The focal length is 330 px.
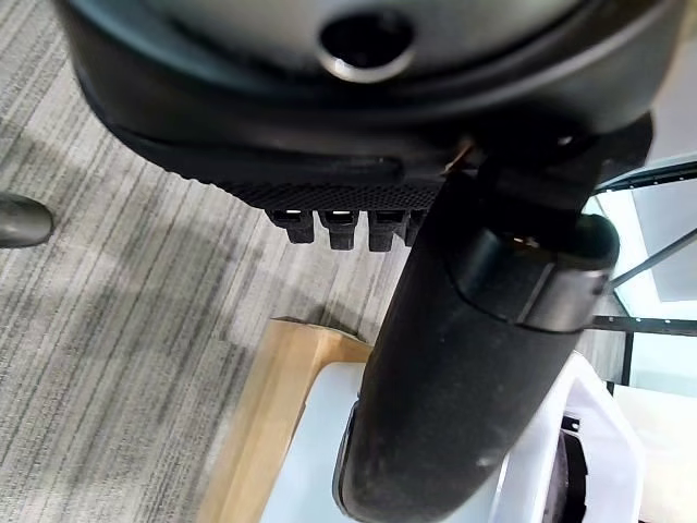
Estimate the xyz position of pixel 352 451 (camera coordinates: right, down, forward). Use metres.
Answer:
(-0.003, 0.043, 0.080)

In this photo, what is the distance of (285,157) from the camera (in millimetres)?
62

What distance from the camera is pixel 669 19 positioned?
0.044 m

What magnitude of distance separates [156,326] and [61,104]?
12.14 inches

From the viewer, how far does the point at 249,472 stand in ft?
1.476

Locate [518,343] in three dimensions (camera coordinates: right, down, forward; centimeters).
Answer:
(2.8, 1.2, 6.0)

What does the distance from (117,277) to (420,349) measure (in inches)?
20.18

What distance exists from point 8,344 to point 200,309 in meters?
0.211

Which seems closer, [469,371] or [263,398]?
[469,371]

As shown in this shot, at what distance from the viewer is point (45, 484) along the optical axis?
39.6 centimetres

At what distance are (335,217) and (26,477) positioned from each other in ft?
1.771

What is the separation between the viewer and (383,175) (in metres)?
0.065

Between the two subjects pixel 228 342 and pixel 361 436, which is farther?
pixel 228 342

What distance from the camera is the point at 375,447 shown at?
74mm

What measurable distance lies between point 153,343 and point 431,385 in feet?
1.680

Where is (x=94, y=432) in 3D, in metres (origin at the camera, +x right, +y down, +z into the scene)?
(-0.351, 0.203, 0.427)

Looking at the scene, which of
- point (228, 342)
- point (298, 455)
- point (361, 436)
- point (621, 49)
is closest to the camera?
point (621, 49)

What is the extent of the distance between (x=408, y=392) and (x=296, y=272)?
55.3cm

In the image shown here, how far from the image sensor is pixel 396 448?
7.2 cm

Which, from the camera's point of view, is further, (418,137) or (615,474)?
(615,474)

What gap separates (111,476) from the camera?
1.429 ft

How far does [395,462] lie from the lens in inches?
2.87

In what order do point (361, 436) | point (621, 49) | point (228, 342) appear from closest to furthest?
1. point (621, 49)
2. point (361, 436)
3. point (228, 342)
